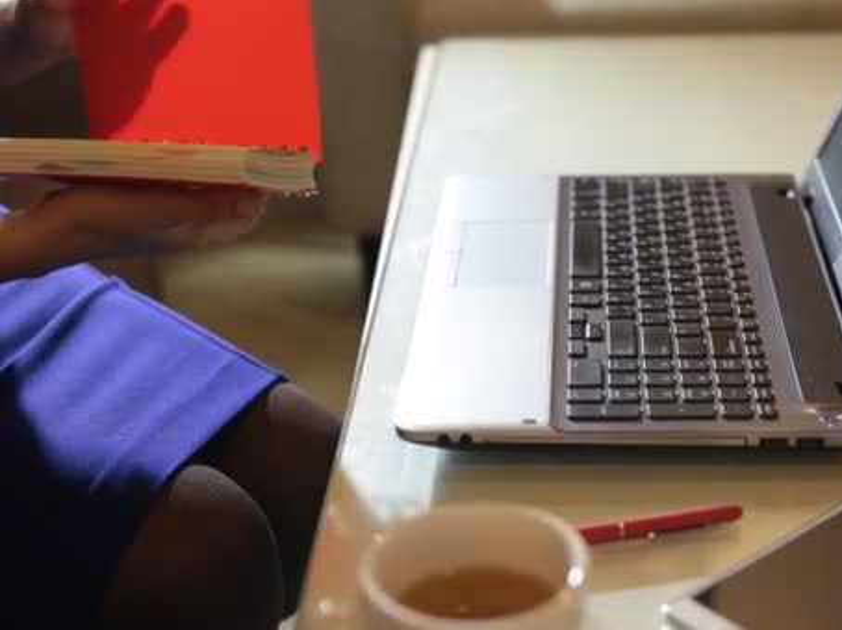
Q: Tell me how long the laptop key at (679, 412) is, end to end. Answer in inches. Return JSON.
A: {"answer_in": 1.4}
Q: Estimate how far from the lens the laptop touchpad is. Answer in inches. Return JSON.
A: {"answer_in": 49.2}
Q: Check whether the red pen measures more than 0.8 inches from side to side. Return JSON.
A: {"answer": false}
